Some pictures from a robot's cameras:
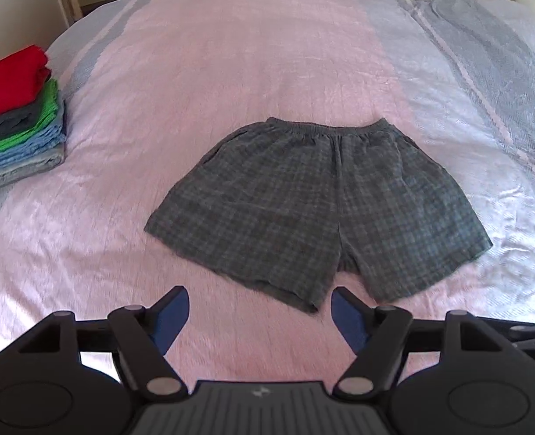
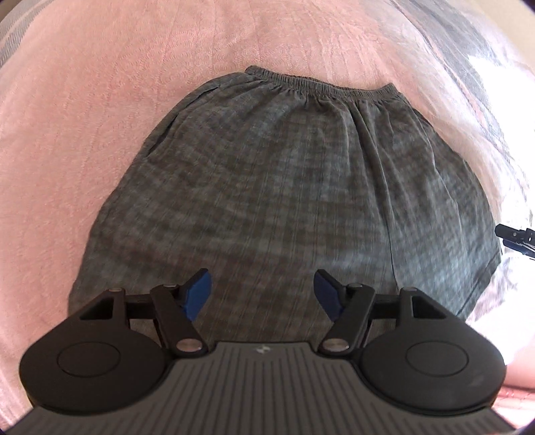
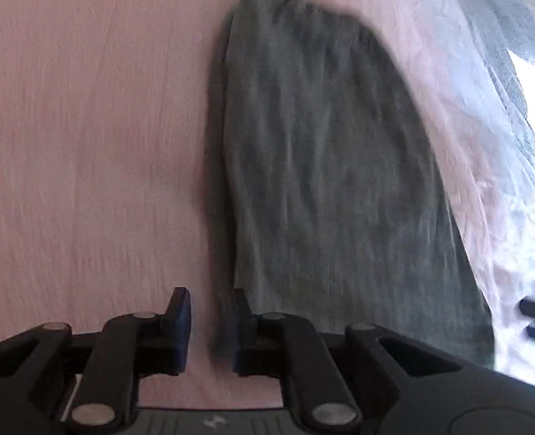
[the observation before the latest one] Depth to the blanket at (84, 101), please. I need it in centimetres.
22.2
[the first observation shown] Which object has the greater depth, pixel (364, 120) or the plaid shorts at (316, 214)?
pixel (364, 120)
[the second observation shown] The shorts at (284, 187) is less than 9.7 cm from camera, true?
no
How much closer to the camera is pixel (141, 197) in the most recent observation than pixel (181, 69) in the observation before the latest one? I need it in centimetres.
5.3
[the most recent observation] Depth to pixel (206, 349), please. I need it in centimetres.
19.2
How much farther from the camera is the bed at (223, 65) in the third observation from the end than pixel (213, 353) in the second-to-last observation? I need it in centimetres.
68.5
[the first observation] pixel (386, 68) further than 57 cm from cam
yes
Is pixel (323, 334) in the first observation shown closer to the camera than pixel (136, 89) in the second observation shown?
no
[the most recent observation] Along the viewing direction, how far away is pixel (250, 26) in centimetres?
31.3
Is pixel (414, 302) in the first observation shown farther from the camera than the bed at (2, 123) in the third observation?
yes
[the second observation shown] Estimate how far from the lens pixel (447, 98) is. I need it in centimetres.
36.6
